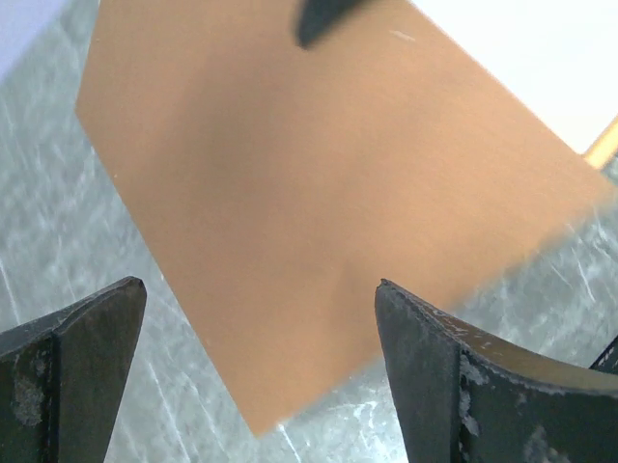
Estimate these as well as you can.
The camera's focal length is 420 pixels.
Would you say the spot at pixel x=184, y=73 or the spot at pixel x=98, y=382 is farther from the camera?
spot at pixel x=184, y=73
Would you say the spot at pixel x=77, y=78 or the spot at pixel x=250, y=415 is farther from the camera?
spot at pixel x=77, y=78
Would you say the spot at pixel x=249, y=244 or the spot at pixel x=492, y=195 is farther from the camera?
spot at pixel x=249, y=244
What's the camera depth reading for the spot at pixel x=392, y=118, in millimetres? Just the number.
216
